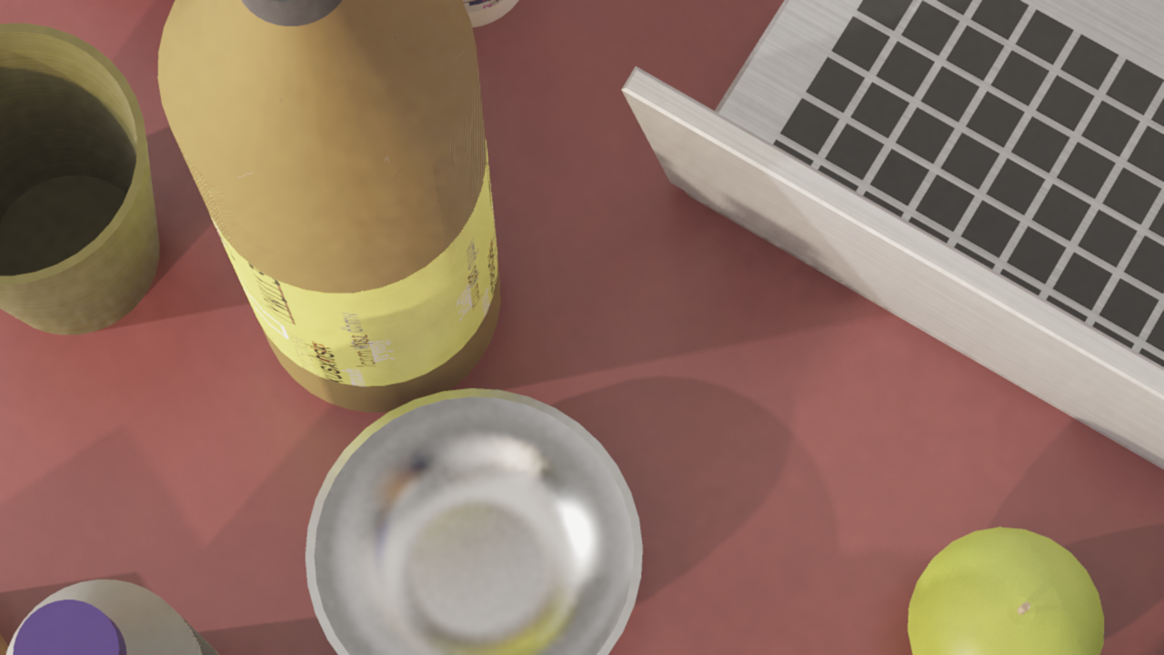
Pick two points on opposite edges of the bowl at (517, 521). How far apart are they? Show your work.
Physical size ≈ 11.3 cm
Edge pixels: (309, 521), (638, 521)
Size in pixels = 638 − 309 = 329 px
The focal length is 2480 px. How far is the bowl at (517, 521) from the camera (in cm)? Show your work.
Depth = focal length × physical size ÷ size in pixels = 2480 × 11.3 ÷ 329 = 85.2 cm
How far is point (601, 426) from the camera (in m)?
0.897
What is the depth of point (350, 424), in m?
0.897
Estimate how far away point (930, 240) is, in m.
0.708
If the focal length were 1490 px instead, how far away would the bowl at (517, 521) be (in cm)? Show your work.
Depth = focal length × physical size ÷ size in pixels = 1490 × 11.3 ÷ 329 = 51.2 cm
